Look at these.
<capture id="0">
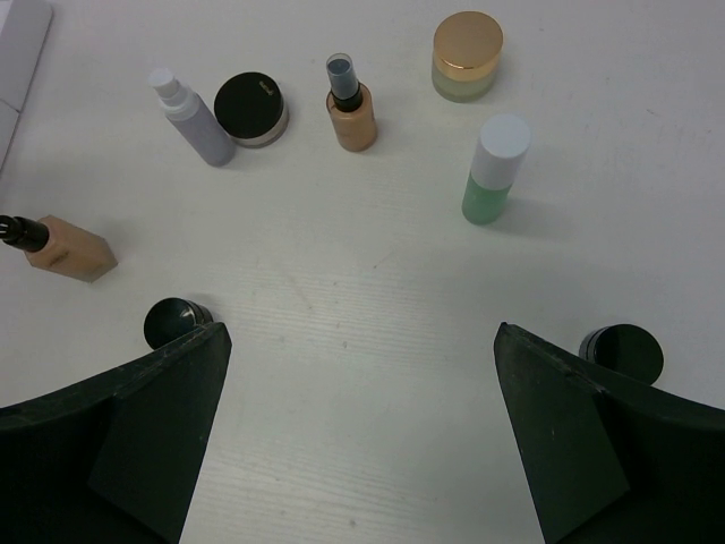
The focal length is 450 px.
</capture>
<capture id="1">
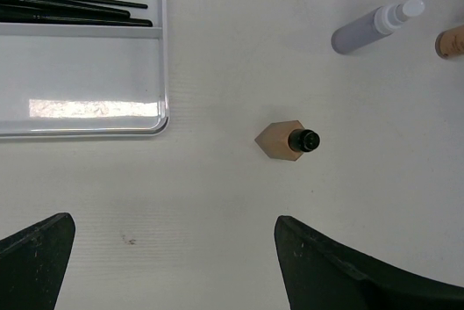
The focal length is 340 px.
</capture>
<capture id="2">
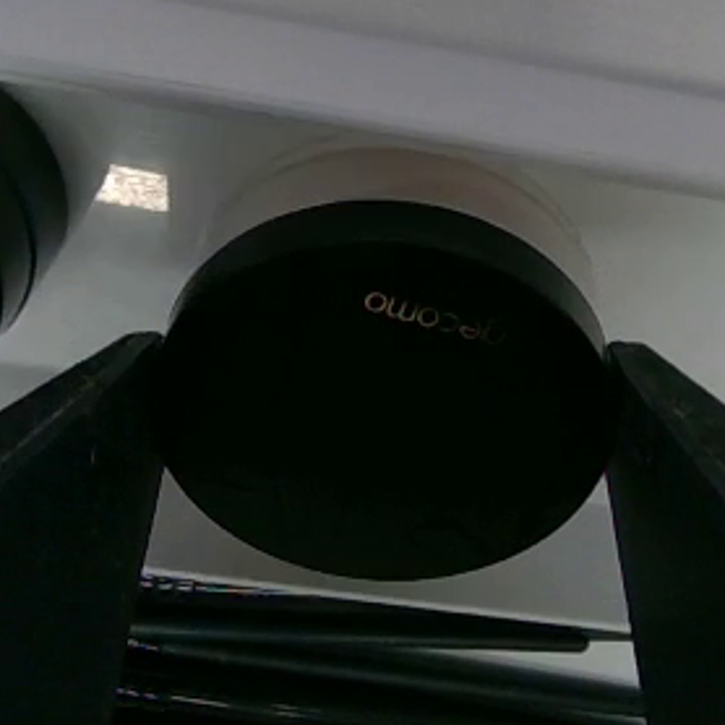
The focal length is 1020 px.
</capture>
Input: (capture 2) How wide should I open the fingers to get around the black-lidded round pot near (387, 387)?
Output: I'd put it at 6.1 cm.
